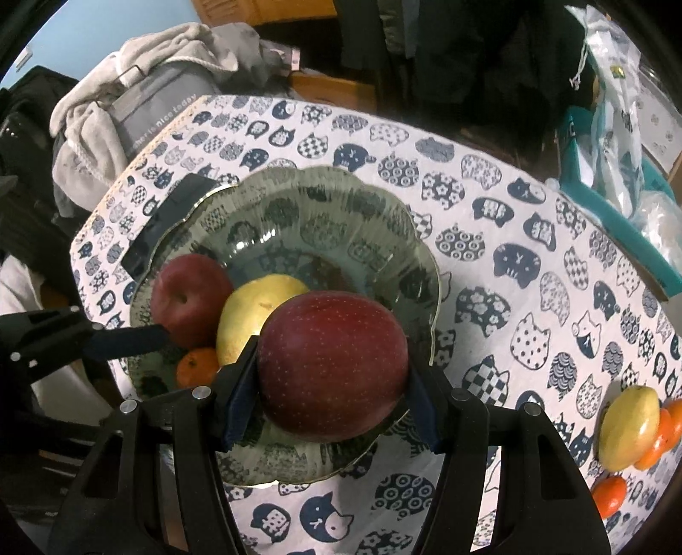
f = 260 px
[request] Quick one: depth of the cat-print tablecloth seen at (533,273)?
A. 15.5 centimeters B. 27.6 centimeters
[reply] A.
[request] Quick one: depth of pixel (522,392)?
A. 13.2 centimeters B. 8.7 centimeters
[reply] A.
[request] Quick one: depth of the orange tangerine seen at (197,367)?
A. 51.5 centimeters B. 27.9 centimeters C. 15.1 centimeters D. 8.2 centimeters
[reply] C.
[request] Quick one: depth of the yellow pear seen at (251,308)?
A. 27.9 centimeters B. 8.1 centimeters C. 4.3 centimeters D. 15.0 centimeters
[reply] D.
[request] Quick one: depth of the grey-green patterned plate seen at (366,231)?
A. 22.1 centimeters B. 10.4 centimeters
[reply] A.
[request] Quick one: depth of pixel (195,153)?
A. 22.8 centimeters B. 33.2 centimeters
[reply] B.
